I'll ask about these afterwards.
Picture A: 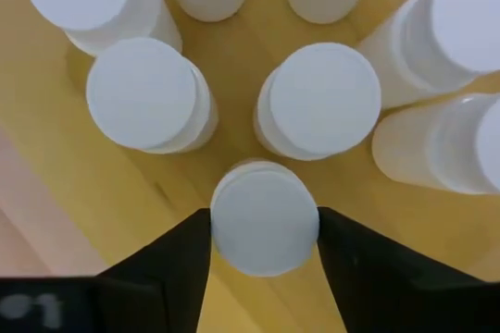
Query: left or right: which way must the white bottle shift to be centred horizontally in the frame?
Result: left
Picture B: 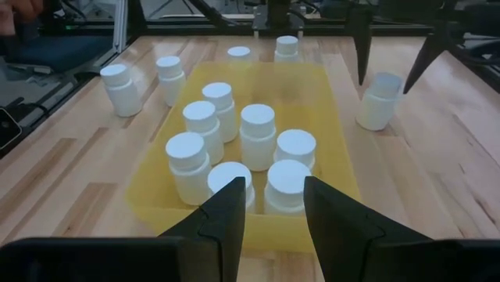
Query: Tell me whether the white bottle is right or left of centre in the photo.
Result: left
